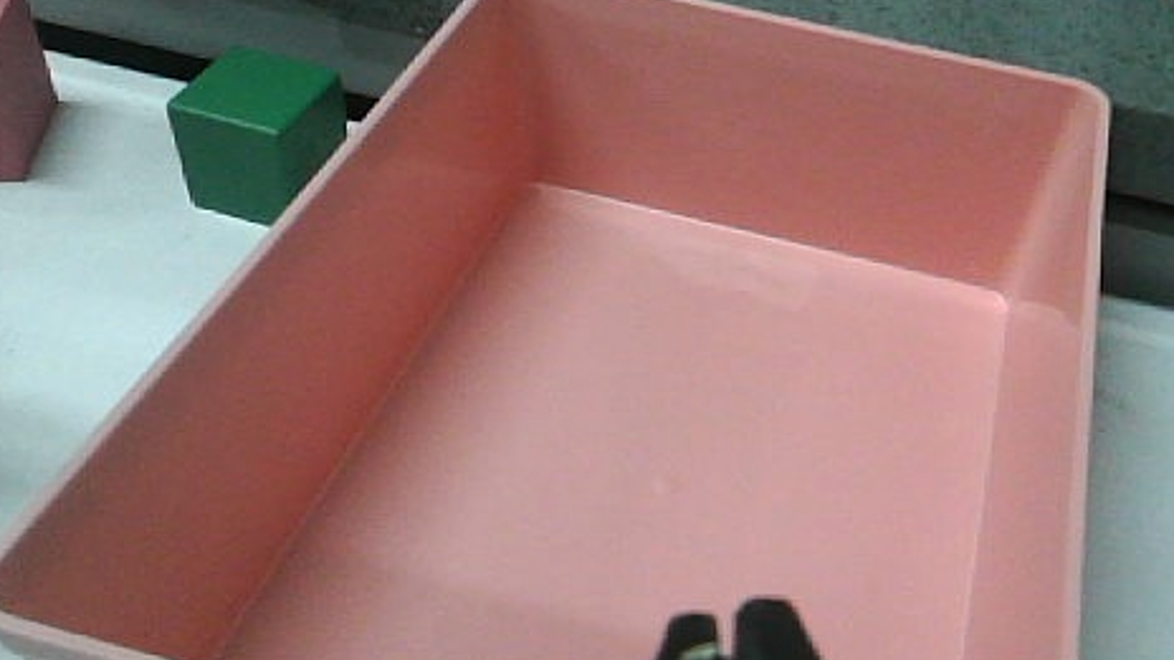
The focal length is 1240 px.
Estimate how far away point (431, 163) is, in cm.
45.3
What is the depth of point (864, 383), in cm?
48.7
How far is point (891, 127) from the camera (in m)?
0.496
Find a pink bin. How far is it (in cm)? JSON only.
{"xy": [676, 304], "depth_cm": 50.7}
